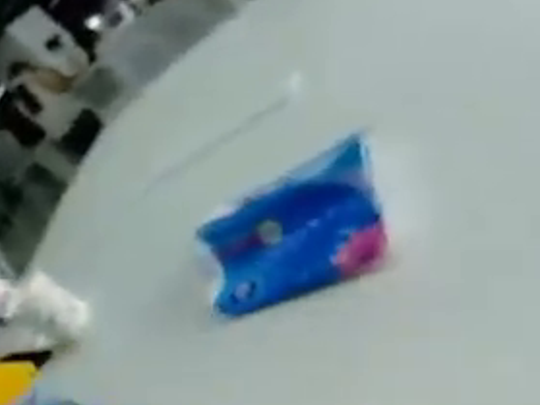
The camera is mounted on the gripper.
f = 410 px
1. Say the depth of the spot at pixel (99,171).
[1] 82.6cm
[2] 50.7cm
1
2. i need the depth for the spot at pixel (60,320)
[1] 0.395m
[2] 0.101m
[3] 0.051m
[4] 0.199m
1
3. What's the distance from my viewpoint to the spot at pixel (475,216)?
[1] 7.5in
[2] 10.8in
1
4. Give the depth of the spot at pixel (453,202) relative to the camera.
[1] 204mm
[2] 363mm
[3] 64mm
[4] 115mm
1
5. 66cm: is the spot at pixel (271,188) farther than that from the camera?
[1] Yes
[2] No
2
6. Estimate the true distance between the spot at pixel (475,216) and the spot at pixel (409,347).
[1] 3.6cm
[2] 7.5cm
2
